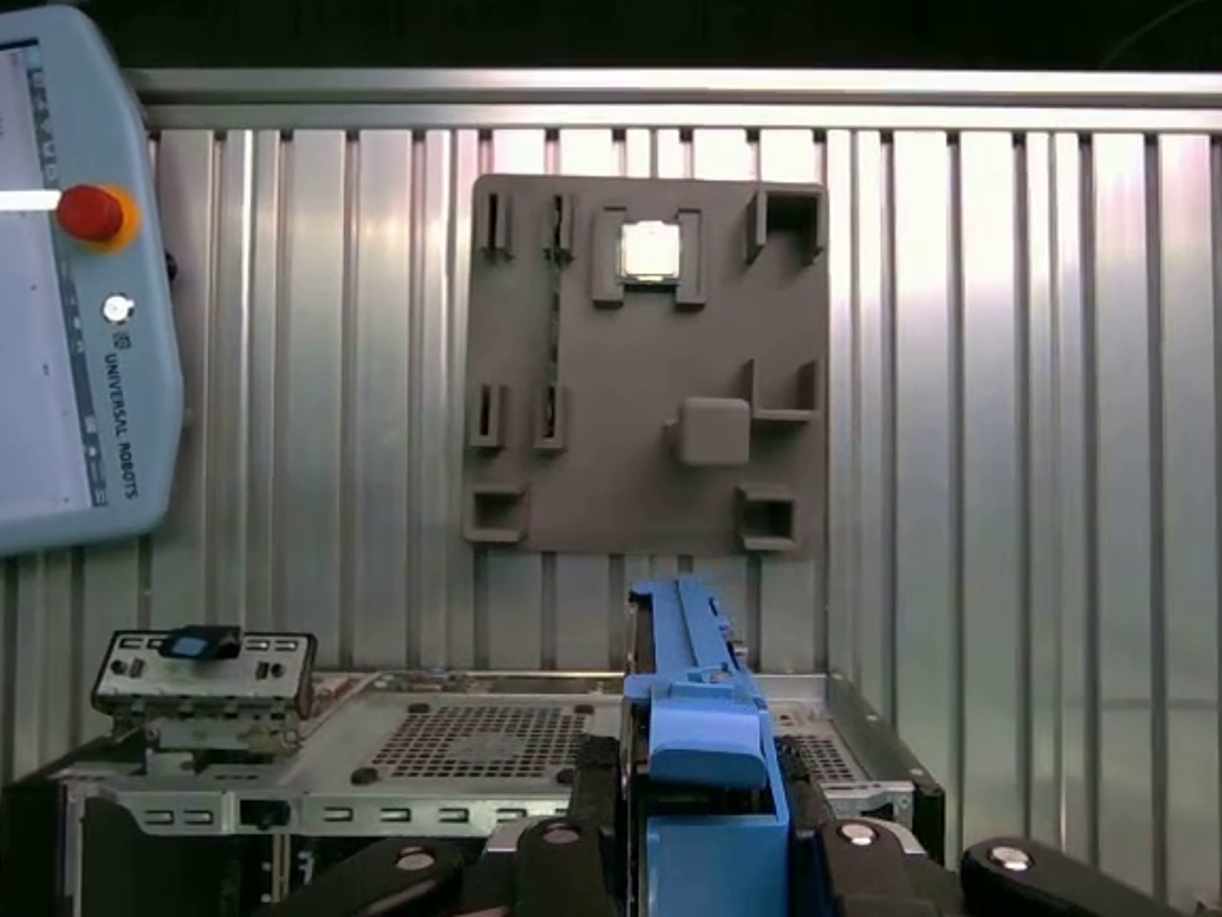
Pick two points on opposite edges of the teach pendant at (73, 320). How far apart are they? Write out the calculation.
Actual span ~ 29.4 cm
Edge pixels: (73, 7), (73, 544)
Span in pixels = 544 - 7 = 537 px
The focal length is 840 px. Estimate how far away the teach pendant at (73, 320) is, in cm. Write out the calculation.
Depth = focal length * actual span / span in pixels = 840 * 29.4 / 537 = 46.0 cm
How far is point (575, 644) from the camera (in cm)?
48.6
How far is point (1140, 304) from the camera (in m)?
0.495
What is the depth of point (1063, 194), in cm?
49.6
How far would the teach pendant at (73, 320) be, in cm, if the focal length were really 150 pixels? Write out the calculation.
Depth = focal length * actual span / span in pixels = 150 * 29.4 / 537 = 8.2 cm
